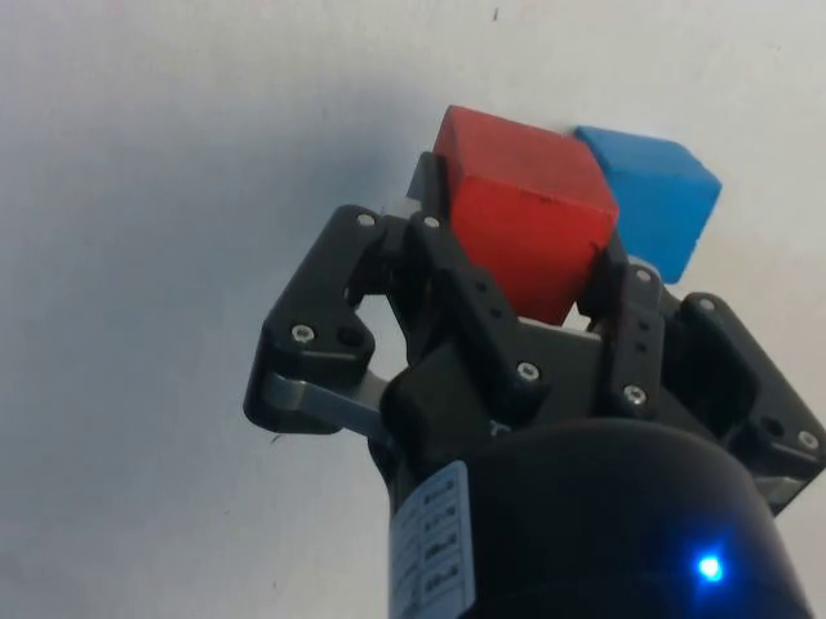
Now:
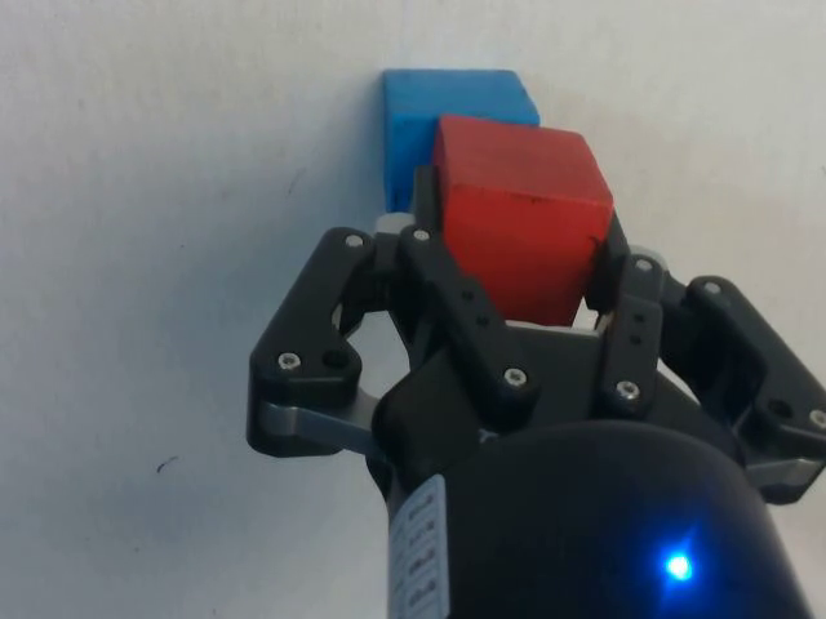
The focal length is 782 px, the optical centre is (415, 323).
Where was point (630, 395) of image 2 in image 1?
moved
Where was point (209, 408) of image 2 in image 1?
hidden
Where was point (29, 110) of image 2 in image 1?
[280, 108]
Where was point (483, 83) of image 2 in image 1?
[662, 150]
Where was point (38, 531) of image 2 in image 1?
[142, 484]
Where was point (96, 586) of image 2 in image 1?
[175, 544]
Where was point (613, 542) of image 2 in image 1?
on the gripper
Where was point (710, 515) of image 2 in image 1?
on the gripper
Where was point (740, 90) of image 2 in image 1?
out of view
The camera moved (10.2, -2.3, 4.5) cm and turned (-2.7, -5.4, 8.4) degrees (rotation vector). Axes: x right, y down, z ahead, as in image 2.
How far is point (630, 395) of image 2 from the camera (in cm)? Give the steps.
Same point in image 1: it moved, so can't triangulate
Depth ≈ 14.2 cm
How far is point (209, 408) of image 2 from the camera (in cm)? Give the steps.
Same point in image 1: hidden, so can't triangulate
Depth ≈ 38.5 cm
